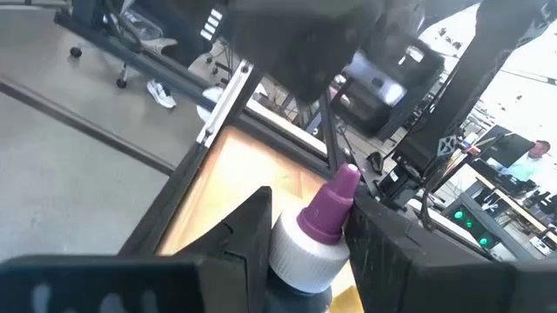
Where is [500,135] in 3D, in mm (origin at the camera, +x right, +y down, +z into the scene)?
(2987, -271, 3693)

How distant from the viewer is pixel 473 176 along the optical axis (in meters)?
3.785

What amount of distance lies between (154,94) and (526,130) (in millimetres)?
4299

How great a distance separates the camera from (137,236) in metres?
0.210

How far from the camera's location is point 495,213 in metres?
3.342

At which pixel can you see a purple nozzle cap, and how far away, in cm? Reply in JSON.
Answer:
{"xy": [331, 205], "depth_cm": 9.0}

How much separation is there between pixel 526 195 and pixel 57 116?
14.723 feet

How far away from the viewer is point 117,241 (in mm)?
1100

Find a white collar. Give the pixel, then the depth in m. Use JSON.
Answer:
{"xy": [300, 253], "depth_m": 0.089}

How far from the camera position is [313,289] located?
0.313 ft

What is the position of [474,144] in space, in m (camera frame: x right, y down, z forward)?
(2.792, -0.152, 3.915)

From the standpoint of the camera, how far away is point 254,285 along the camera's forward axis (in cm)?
7.7

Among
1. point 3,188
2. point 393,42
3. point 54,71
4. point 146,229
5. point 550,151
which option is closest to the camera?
point 393,42

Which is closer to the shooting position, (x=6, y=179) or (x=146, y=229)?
(x=146, y=229)

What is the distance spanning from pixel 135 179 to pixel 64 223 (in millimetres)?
400

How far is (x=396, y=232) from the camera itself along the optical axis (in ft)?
0.225

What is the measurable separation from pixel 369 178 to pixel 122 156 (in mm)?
1354

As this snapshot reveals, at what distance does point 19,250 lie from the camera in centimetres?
88.8

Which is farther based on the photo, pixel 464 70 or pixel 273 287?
pixel 464 70
